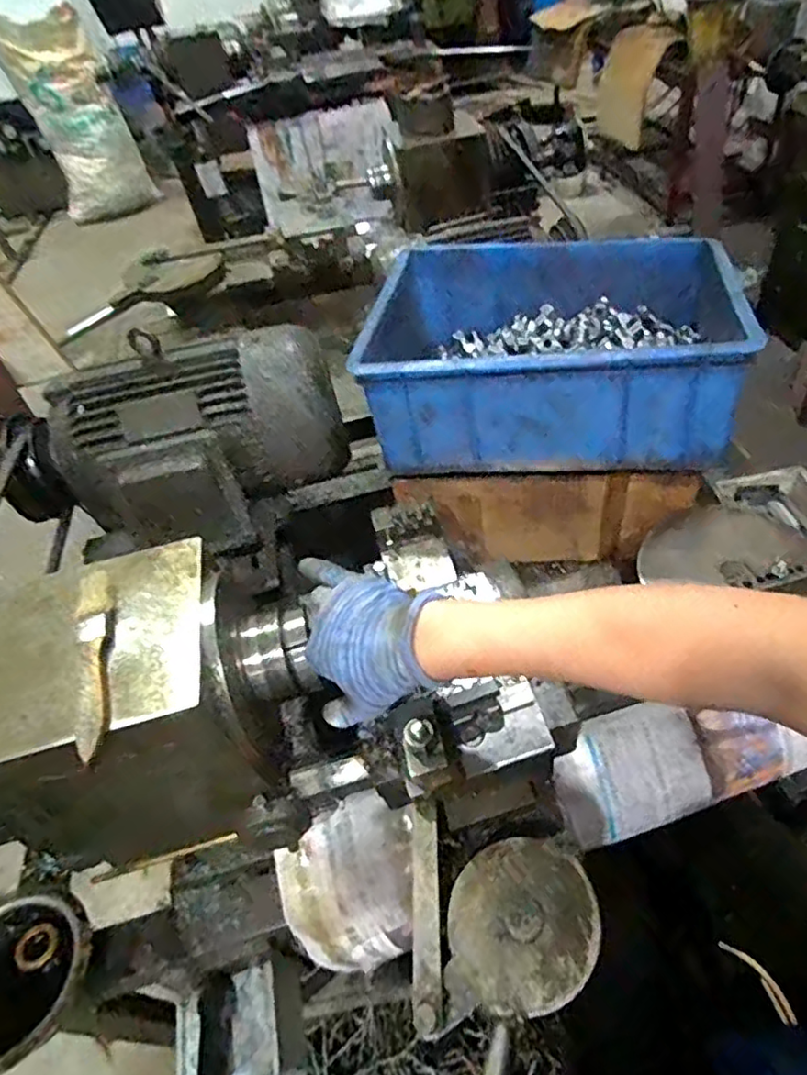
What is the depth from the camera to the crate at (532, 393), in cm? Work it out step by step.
Opposite edges: (348, 355), (763, 347)
Physical size across the line of sight ≈ 49.0 cm
Size in the image = √((763 − 348)² + (355 − 347)²) = 415 px
Focal length ≈ 620 px
Distance from the camera = focal length × physical size ÷ size in the image = 620 × 49.0 ÷ 415 = 73.2 cm
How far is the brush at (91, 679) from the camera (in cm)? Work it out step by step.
Opposite edges: (96, 571), (92, 761)
Physical size across the line of sight ≈ 12.9 cm
Size in the image = √((96 − 92)² + (761 − 571)²) = 190 px
Distance from the camera = focal length × physical size ÷ size in the image = 620 × 12.9 ÷ 190 = 42.1 cm
